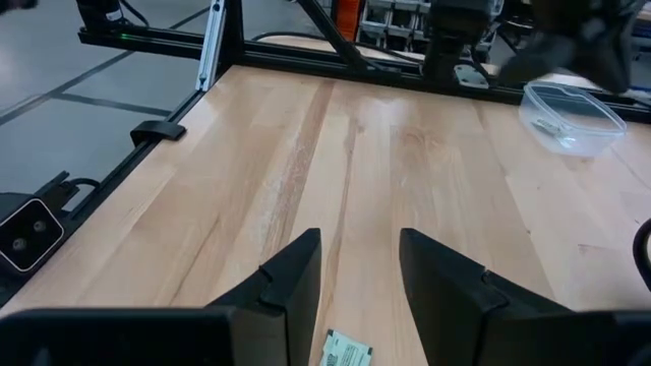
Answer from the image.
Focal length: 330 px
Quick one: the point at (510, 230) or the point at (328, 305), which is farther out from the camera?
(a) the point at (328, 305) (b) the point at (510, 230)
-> b
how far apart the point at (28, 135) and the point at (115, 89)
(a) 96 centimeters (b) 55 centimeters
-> b
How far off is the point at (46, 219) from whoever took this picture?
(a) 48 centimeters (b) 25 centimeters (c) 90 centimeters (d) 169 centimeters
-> b
